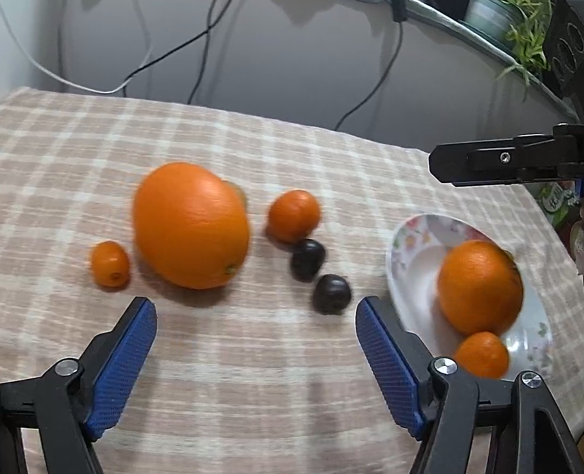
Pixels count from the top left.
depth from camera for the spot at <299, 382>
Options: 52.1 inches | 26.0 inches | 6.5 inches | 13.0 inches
6.5 inches
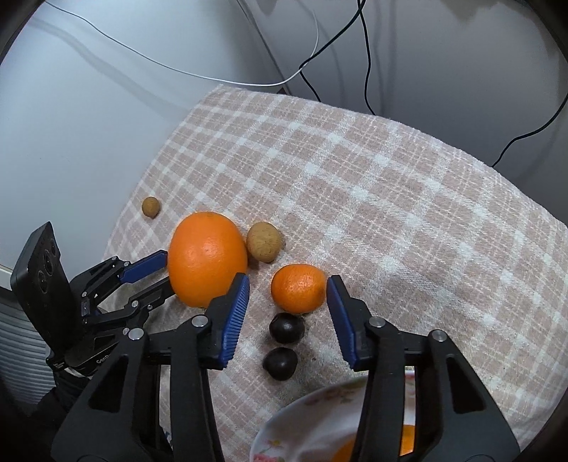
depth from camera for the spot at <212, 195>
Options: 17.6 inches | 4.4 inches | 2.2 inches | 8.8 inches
8.8 inches
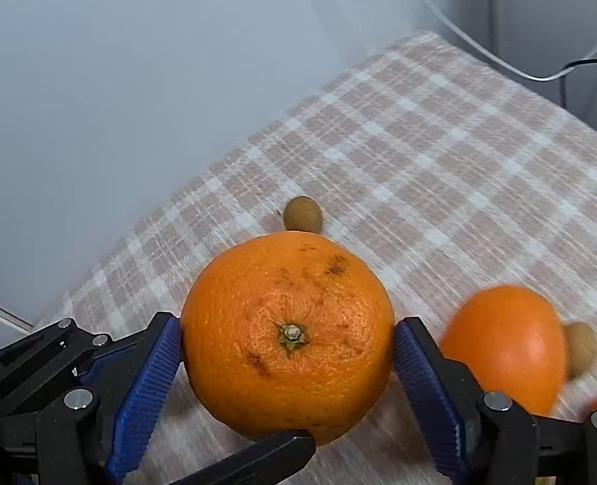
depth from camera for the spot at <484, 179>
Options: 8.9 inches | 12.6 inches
8.9 inches
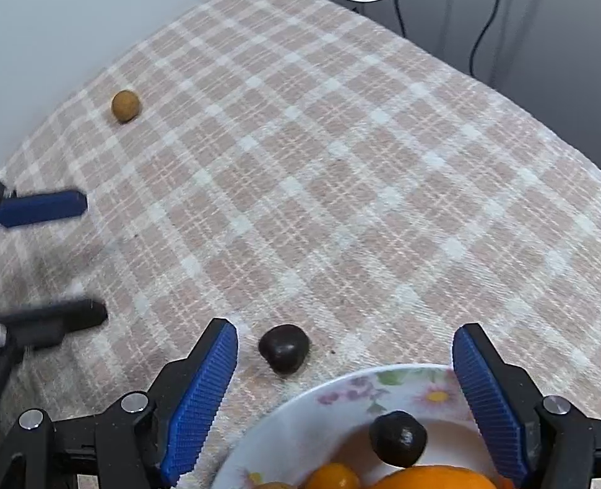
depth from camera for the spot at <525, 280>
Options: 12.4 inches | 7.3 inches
7.3 inches
